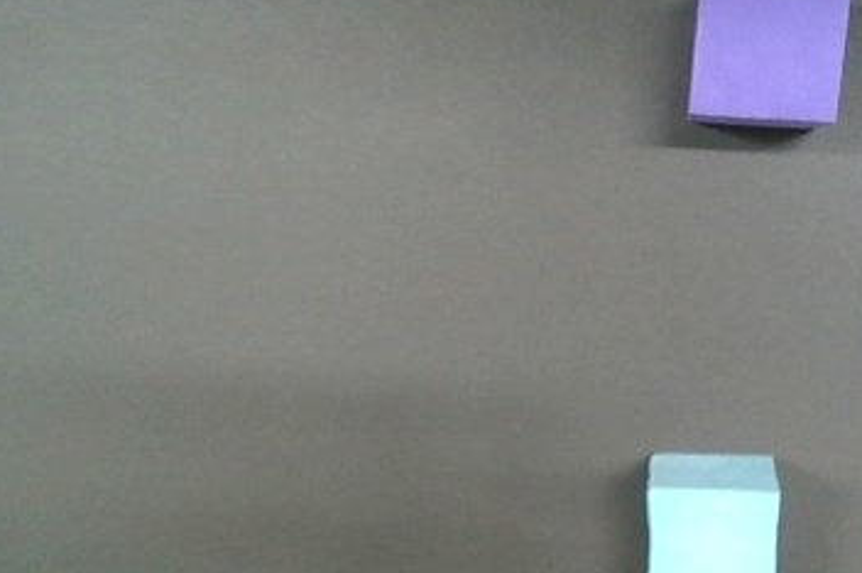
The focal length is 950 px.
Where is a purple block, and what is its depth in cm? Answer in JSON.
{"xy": [772, 20], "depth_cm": 39.3}
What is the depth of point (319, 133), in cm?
48.7
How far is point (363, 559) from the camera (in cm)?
53.7
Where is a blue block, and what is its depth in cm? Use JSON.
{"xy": [713, 508], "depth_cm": 44.3}
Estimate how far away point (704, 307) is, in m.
0.480
